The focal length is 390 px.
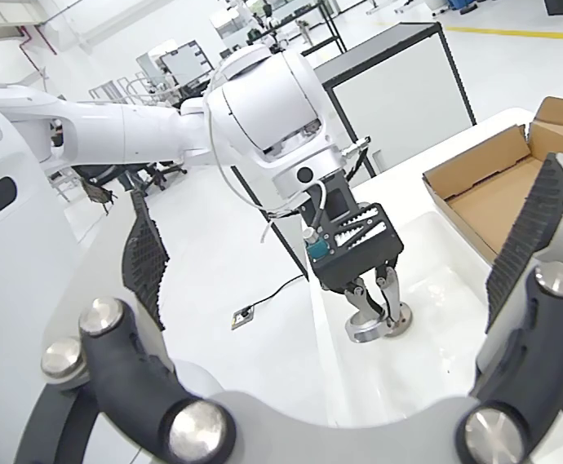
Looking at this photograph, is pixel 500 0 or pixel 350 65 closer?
pixel 350 65

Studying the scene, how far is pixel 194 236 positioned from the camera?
359.8 centimetres

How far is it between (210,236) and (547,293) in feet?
11.127

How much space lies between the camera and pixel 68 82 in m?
6.765

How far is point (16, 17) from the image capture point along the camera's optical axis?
20.289ft

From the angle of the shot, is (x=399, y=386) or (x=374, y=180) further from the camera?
(x=374, y=180)

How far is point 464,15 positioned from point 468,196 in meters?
5.127

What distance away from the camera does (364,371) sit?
53.5 cm

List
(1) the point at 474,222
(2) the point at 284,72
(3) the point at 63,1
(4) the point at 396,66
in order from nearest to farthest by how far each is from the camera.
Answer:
(2) the point at 284,72 < (1) the point at 474,222 < (4) the point at 396,66 < (3) the point at 63,1

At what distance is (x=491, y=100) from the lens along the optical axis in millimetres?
2462

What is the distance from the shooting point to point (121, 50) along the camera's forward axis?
255.67 inches

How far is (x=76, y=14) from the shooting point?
629.8 centimetres

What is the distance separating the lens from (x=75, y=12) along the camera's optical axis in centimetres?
628.6

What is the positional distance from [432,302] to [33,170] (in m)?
0.497

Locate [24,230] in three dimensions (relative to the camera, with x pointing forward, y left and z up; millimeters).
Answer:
(397, 231, 4)

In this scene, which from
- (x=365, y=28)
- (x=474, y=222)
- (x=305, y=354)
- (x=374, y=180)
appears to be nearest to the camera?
(x=474, y=222)

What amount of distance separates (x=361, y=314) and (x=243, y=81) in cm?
25.4

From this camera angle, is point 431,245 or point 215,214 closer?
point 431,245

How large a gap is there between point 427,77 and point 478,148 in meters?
0.490

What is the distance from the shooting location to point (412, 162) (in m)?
0.890

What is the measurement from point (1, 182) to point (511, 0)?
5501mm

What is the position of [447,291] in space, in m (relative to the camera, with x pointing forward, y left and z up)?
(0.547, -0.229, -0.088)

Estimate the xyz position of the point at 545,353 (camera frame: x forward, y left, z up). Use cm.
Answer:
(6.1, -4.3, -2.1)
